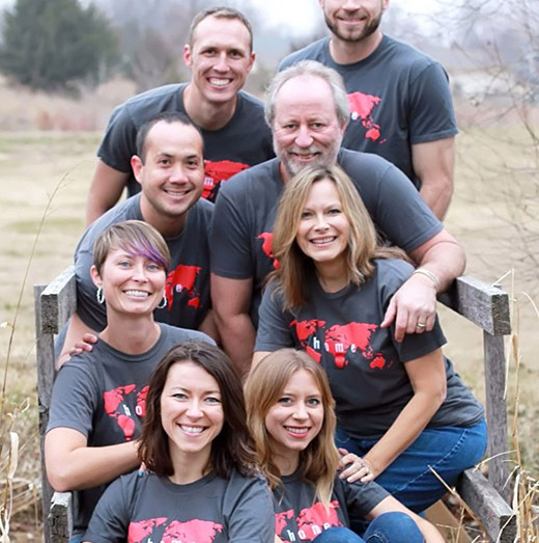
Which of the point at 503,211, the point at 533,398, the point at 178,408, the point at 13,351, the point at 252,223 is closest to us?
the point at 178,408

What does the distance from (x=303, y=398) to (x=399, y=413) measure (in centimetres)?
43

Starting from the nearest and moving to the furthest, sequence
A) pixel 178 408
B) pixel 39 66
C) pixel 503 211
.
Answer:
pixel 178 408, pixel 503 211, pixel 39 66

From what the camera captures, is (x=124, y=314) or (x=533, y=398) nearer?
(x=124, y=314)

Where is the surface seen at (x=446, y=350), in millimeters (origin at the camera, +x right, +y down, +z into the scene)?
(1302, 580, 8794)

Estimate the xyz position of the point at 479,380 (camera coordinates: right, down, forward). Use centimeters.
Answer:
(131, 68, 747)

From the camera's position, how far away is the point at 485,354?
142 inches

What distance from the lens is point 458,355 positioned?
8.59 m

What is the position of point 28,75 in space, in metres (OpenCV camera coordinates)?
(-7.79, -6.33, 38.61)

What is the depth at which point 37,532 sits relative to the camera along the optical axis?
5250 mm

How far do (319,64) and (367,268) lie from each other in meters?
0.74

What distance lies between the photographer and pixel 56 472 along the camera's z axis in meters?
3.24

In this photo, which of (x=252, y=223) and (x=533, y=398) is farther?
(x=533, y=398)

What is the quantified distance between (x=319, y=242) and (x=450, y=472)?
0.83 meters

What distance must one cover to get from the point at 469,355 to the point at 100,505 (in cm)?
585

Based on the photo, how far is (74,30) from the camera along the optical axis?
38752 millimetres

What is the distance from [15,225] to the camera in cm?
1729

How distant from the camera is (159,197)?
3755 millimetres

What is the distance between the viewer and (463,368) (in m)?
7.88

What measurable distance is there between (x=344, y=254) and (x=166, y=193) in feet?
2.07

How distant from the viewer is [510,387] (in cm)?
687

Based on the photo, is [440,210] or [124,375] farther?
[440,210]

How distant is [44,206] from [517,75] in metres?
13.8
